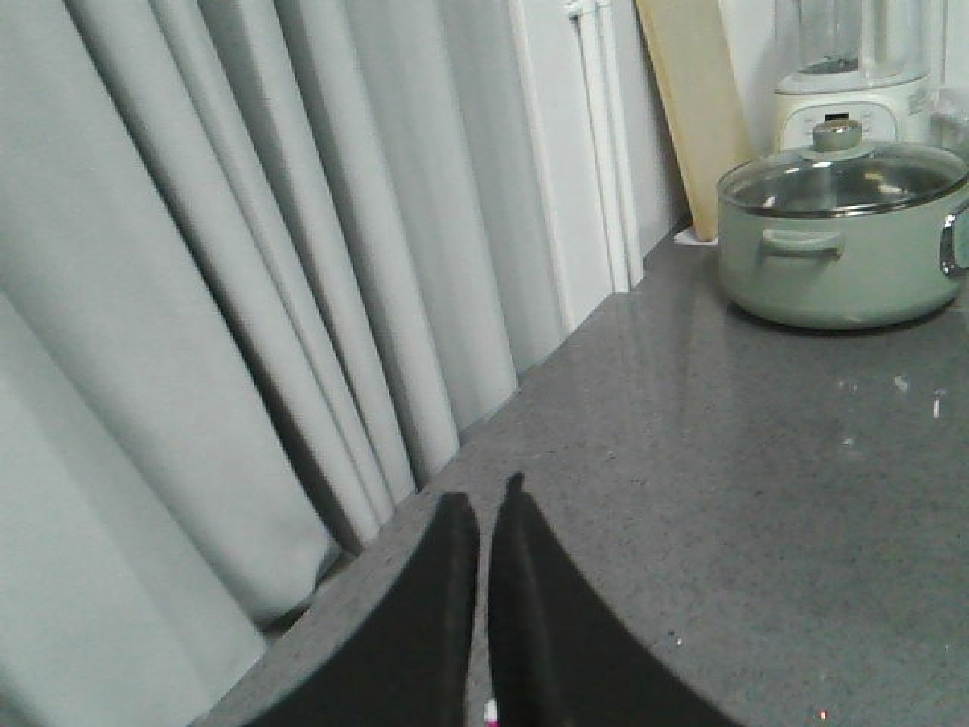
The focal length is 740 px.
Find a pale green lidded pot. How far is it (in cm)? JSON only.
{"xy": [848, 227], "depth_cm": 68.5}
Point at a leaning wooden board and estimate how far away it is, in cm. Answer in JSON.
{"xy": [697, 106], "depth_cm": 98.1}
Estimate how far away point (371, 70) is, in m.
0.604
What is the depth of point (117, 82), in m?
0.425
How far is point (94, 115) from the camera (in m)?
0.417
